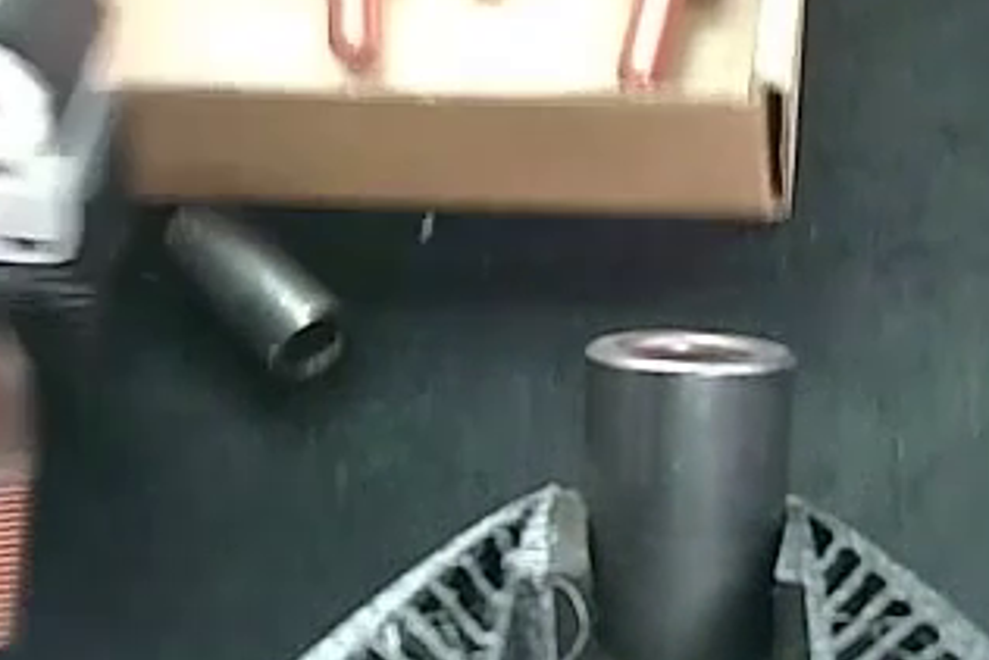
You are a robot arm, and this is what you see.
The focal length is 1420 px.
Question: Which is at less depth: the dark sleeve at (686, 442) or the loose sleeve at (276, 308)?
(A) the loose sleeve
(B) the dark sleeve
Answer: (B) the dark sleeve

Question: Give me a length estimate for the loose sleeve at (276, 308).
(A) 0.311 meters
(B) 0.157 meters
(C) 0.079 meters
(D) 0.040 meters
Answer: (D) 0.040 meters

Question: Tell me the width of the loose sleeve at (276, 308) in the real world. Give it in m.
Answer: 0.017 meters

